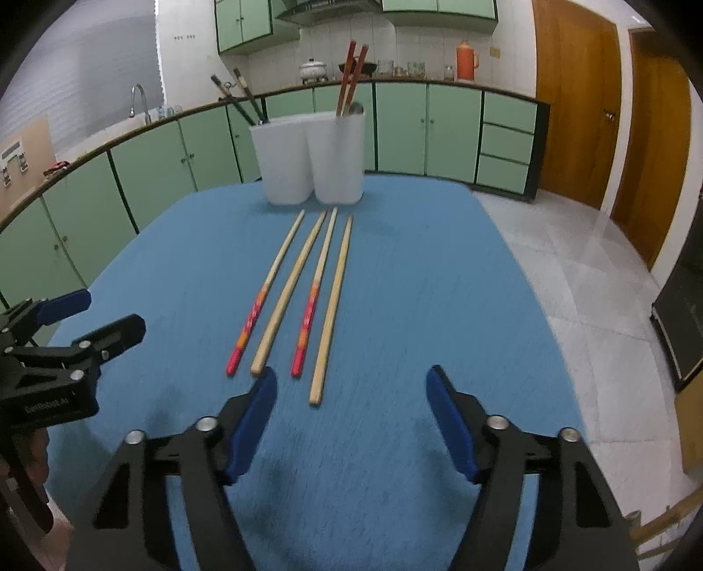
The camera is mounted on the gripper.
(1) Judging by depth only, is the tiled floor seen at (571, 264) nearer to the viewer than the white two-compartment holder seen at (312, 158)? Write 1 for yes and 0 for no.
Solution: 0
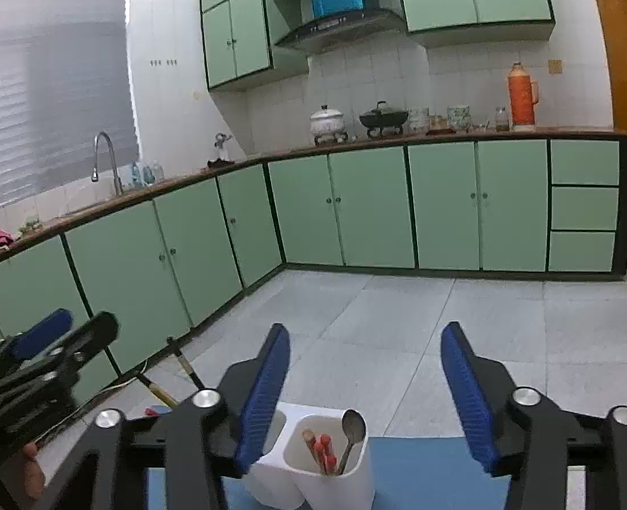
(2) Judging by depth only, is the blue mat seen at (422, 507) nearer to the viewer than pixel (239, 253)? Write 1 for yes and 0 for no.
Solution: 1
